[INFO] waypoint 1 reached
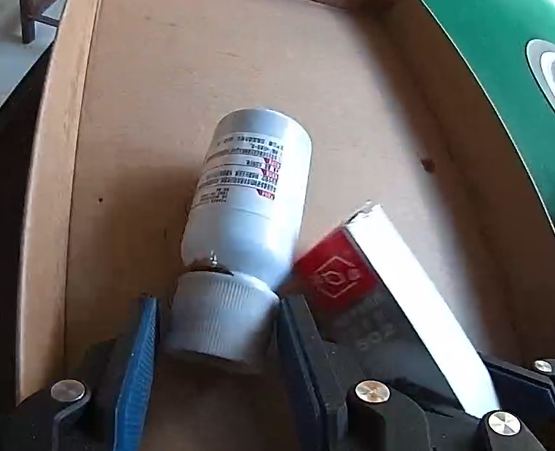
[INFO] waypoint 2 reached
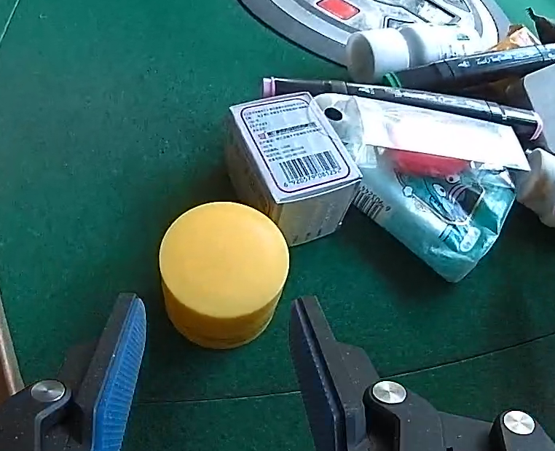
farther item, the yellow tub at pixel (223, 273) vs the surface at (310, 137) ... the surface at (310, 137)
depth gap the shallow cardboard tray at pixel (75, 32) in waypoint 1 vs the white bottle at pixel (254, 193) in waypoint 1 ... 2.4 centimeters
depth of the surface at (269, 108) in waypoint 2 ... 16.6 centimeters
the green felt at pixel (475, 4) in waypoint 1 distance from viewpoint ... 40.0 centimeters
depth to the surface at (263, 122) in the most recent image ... 16.2 centimeters
